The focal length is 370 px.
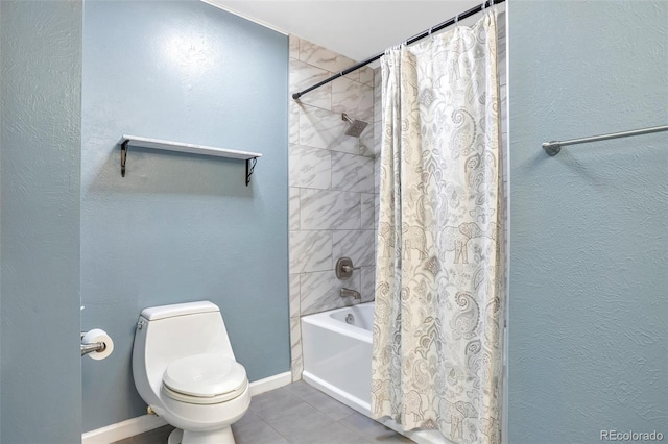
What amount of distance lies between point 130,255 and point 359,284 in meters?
1.76

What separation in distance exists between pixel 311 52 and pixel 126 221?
1.78m

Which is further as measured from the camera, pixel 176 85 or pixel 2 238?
pixel 176 85

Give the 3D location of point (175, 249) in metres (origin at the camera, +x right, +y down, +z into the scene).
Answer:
(-0.92, 0.16, 2.14)

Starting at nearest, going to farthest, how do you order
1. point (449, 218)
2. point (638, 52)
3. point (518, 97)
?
point (638, 52), point (518, 97), point (449, 218)

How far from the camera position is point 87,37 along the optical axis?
187 centimetres

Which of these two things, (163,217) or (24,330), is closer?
(24,330)

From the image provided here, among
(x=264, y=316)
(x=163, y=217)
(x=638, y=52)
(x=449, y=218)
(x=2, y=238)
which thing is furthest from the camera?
(x=264, y=316)

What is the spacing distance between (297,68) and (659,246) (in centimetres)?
238

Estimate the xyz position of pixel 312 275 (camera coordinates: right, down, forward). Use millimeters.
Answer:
(-161, 405, 2760)

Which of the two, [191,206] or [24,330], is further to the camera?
[191,206]

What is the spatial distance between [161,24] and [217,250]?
4.45 ft

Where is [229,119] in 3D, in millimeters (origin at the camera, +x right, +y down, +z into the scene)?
(-675, -661, 2357)

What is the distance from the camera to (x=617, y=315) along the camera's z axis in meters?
1.08

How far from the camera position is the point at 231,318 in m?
2.35

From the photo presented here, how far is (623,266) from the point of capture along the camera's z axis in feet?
3.53

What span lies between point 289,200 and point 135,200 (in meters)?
0.99

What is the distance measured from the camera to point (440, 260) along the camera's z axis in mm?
1776

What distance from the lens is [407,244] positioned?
185cm

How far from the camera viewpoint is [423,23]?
253 centimetres

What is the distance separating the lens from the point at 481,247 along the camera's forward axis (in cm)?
164

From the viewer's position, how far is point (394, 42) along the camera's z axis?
277 cm

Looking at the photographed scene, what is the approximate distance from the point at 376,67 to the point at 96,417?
10.3 ft
